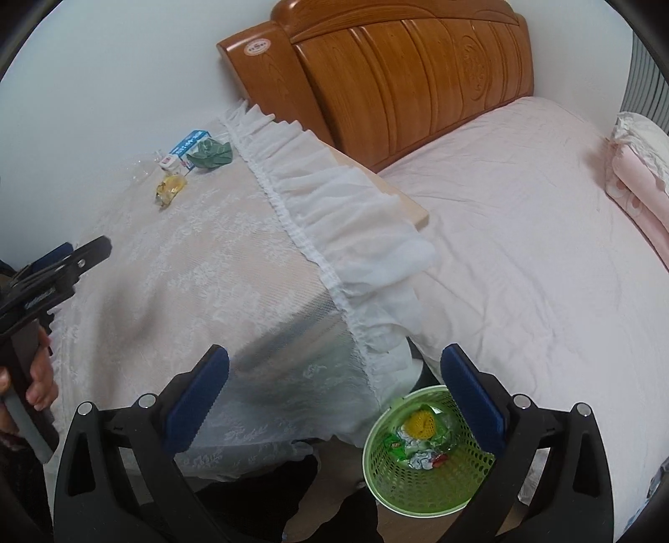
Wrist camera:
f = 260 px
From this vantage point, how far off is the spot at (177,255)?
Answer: Roughly 28.9 cm from the viewpoint.
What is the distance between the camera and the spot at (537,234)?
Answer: I'd say 50.4 cm.
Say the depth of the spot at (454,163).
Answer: Roughly 66.4 cm.
